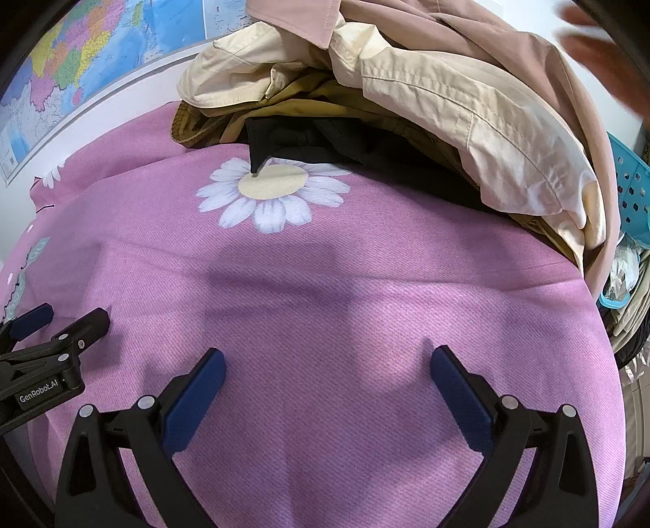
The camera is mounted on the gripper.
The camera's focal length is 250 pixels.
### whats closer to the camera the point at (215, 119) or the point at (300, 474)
The point at (300, 474).

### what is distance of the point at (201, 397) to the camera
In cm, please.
7.9 centimetres.

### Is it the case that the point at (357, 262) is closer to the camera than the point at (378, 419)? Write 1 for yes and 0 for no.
0

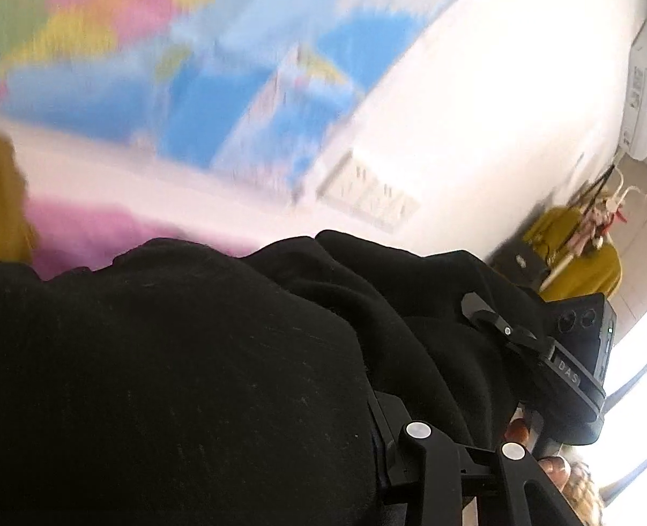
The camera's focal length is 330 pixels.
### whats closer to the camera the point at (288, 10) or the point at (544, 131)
The point at (288, 10).

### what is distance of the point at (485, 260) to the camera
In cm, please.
115.9 centimetres.

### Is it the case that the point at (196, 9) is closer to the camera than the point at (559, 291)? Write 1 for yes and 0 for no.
1

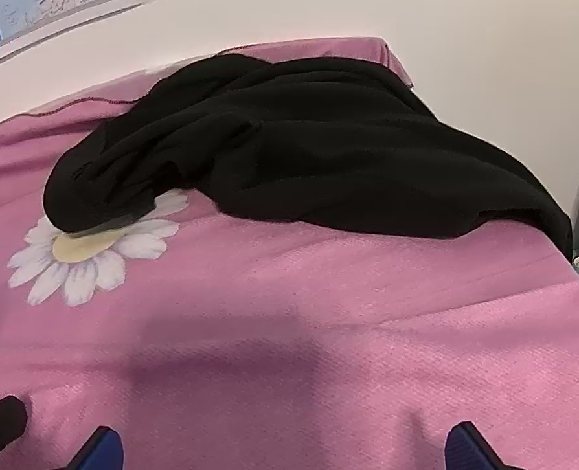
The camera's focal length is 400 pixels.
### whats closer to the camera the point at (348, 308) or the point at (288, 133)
The point at (348, 308).

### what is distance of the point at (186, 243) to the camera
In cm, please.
22.8 centimetres.

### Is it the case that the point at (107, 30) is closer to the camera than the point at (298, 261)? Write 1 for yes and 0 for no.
0

